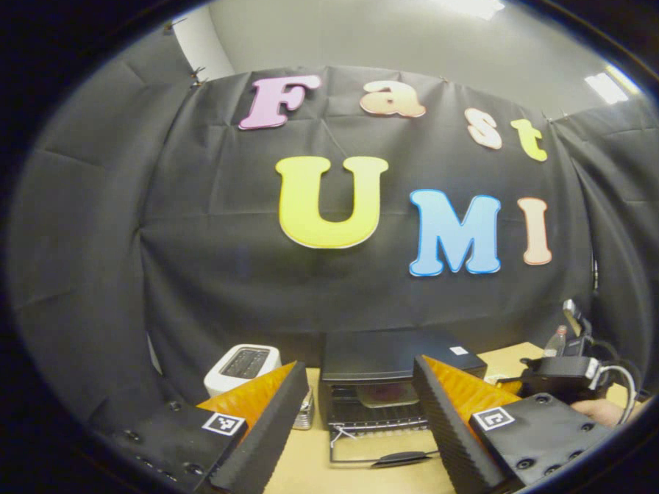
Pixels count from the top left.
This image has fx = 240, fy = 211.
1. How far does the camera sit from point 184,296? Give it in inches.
27.1
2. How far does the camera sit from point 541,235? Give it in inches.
26.6
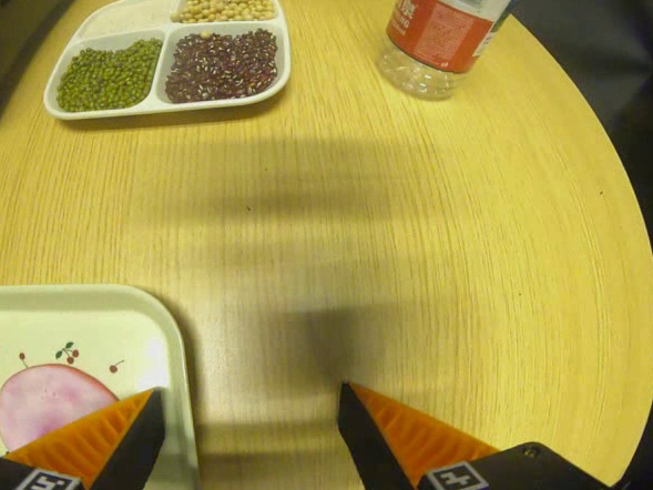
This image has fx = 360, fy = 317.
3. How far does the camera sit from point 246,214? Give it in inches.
6.5
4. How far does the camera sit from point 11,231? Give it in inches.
5.4
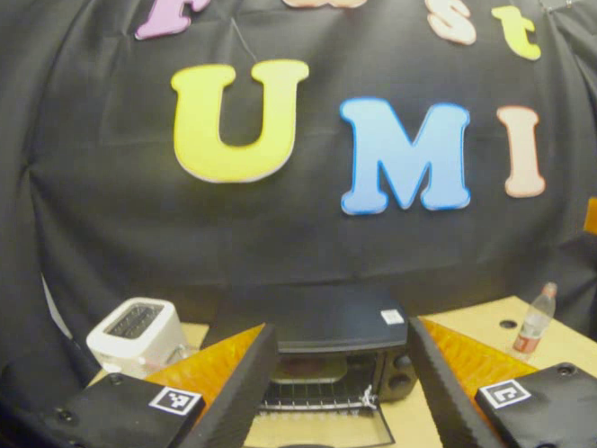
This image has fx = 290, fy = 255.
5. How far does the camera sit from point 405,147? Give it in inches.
25.5
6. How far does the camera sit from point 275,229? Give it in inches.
26.9
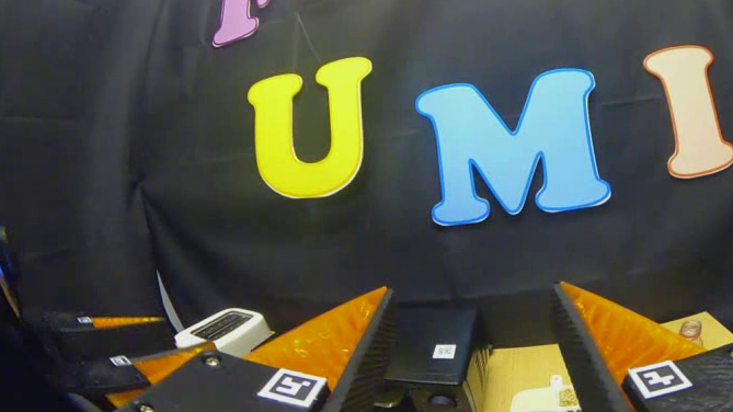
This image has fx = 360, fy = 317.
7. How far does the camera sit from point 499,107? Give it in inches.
21.4
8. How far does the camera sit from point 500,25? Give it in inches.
20.1
